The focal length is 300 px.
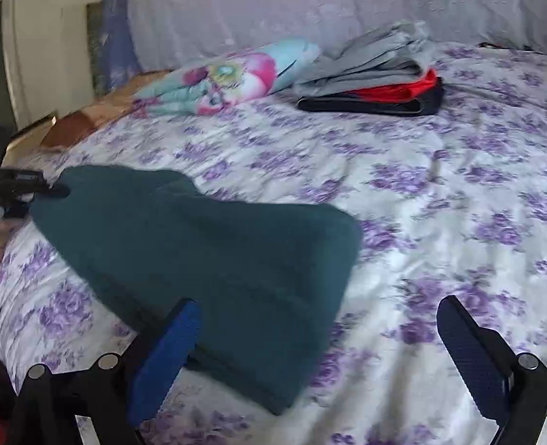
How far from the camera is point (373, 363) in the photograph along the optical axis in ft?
0.426

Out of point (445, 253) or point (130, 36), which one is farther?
point (130, 36)

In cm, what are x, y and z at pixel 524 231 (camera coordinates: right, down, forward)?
(19.4, 0.8, 17.0)

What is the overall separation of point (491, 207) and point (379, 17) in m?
0.716

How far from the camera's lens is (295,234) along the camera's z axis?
18.1 cm

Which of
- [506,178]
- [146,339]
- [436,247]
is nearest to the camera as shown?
[146,339]

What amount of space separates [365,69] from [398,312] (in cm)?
45.4

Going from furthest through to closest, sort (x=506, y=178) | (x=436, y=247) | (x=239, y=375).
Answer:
(x=506, y=178) → (x=436, y=247) → (x=239, y=375)

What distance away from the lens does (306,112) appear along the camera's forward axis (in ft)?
1.745

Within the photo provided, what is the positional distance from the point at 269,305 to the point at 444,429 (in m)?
0.108

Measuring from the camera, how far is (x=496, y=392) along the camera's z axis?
0.052m

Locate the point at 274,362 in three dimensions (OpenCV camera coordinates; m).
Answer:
(-0.001, 0.066, 0.130)

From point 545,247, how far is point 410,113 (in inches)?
13.85

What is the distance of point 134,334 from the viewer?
162 mm

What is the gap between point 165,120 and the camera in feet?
2.169

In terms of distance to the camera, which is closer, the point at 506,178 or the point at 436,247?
the point at 436,247

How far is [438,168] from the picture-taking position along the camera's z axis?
0.914 feet

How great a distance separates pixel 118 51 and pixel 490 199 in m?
1.801

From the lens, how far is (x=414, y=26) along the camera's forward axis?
38.6cm

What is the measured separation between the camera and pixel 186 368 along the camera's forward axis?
0.452ft

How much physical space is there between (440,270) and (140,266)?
20.9 centimetres

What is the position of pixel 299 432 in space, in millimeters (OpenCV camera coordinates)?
(8, 92, 106)

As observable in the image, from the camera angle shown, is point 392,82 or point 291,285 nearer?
point 291,285
